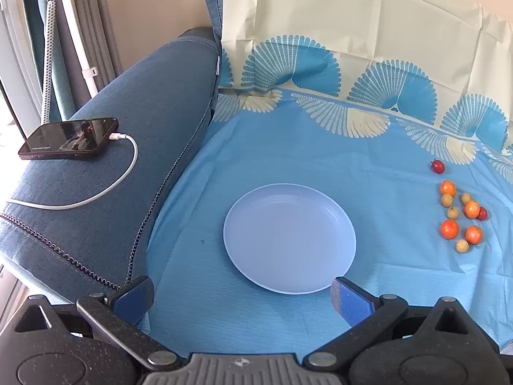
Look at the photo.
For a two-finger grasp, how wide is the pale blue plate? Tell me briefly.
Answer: Around 7.8 inches across.
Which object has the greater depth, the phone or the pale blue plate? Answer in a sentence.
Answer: My answer is the pale blue plate.
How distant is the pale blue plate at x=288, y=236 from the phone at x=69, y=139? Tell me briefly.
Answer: About 13.7 inches.
